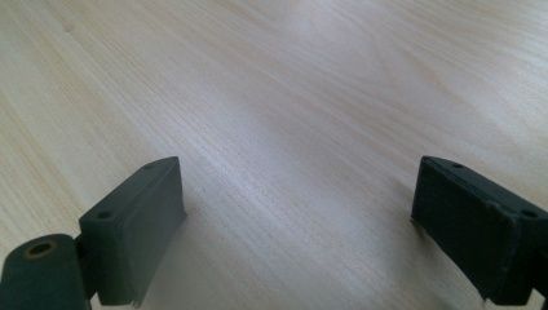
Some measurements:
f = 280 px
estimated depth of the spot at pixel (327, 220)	102 mm.
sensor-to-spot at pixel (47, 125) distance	120 mm.
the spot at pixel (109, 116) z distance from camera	122 mm.
